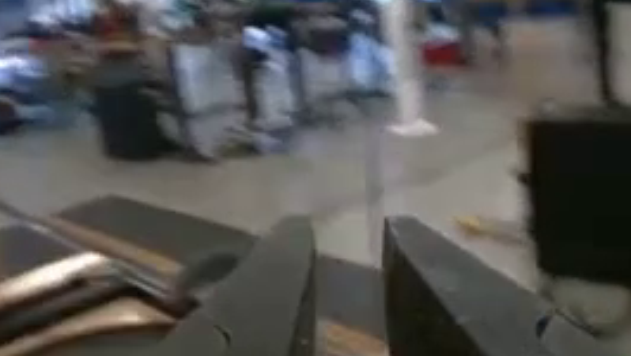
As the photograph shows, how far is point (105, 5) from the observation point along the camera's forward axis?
5.748 m

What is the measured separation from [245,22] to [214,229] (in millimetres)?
2021

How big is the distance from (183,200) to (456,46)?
2.741 m

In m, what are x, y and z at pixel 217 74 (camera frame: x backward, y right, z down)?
(-5.652, -0.732, -0.767)

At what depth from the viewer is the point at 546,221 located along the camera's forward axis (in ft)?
8.889

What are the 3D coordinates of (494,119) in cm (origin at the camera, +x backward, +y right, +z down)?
(-523.9, 119.9, -39.9)

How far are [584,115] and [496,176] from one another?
5.384 feet

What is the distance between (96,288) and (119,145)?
16.122ft

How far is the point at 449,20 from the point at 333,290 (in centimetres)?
368.3

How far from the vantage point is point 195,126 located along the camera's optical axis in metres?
5.587

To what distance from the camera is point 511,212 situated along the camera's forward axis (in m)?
3.594

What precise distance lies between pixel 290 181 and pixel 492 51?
2382mm

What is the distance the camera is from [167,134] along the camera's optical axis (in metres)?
5.647

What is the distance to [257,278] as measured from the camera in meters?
0.085

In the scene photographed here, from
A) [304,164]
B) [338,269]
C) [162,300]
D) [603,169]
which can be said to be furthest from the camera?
[304,164]

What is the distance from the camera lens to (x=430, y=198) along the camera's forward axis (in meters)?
3.967

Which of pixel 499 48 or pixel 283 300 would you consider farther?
pixel 499 48

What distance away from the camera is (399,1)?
5252mm

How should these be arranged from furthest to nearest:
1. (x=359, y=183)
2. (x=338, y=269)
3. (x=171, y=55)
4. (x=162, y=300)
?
(x=171, y=55) > (x=359, y=183) > (x=338, y=269) > (x=162, y=300)

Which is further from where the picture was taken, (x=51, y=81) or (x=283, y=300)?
(x=51, y=81)

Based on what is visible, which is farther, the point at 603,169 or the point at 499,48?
the point at 499,48

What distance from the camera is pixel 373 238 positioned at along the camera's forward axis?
3522mm

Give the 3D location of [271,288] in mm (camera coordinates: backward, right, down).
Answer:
(-82, -5, 11)
